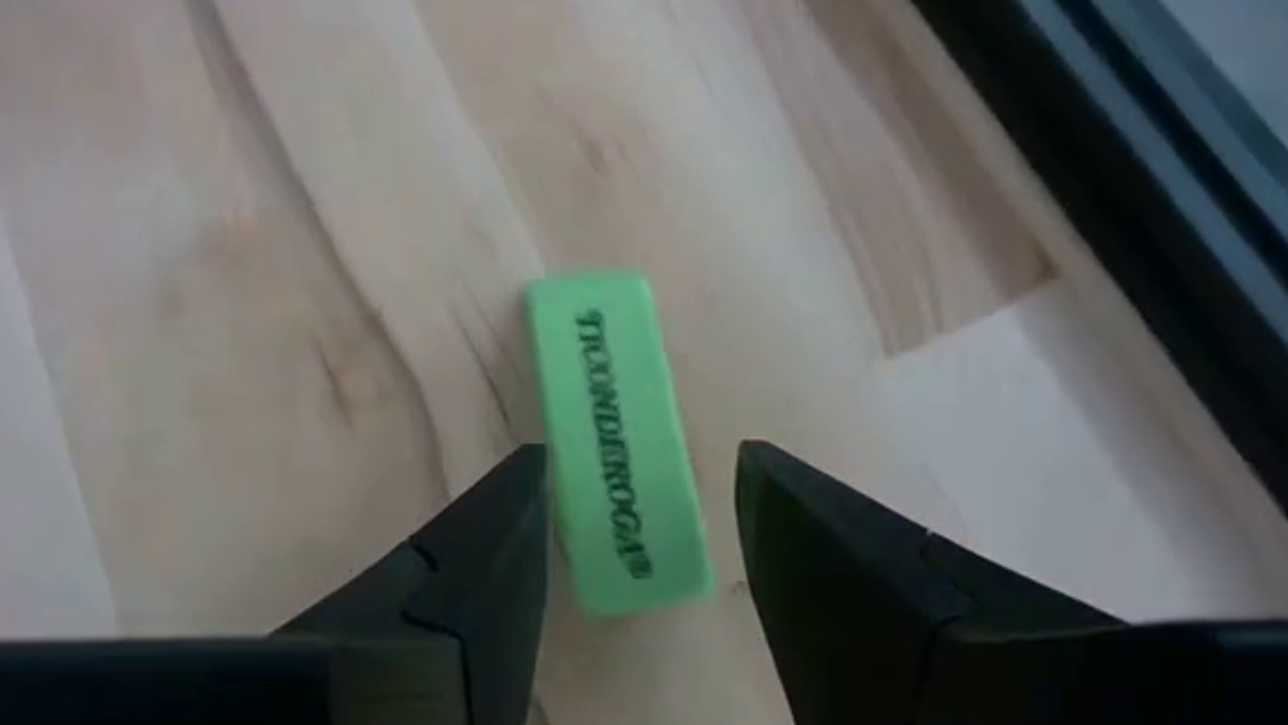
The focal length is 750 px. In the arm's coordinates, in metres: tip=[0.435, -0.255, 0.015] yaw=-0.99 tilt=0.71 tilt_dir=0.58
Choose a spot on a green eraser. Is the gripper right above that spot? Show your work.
Green eraser: at (618, 476)
Spot straight below the gripper: (654, 492)
Gap right in the picture ≈ -0.006 m
Gap up in the picture ≈ 0.002 m
Picture right, in the arm's axes = (cos(yaw), sin(yaw)) = (cos(-0.99), sin(-0.99)) = (0.549, -0.836)
Picture up, in the arm's axes = (-sin(yaw), cos(yaw)) = (0.836, 0.549)
Move = gap right × picture right + gap up × picture up = -0.006 × (0.549, -0.836) + 0.002 × (0.836, 0.549) = (-0.002, 0.006) m
Goal = tip + move = (0.435, -0.255) + (-0.002, 0.006) = (0.433, -0.249) m
Length of the move = √((-0.002)² + 0.006²) = 0.006 m
Lined up (within 0.02 m)? 0.006 < 0.02, so yes
